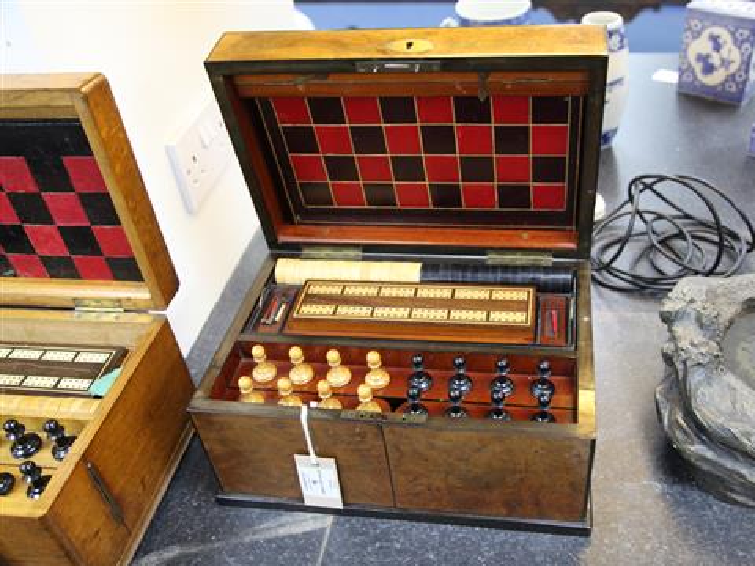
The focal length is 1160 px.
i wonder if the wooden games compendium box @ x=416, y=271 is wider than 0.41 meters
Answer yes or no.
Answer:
no
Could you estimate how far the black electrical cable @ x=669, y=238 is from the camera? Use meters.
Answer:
~1.160 meters
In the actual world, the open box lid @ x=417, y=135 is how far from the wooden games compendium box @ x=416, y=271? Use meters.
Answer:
~0.121 meters
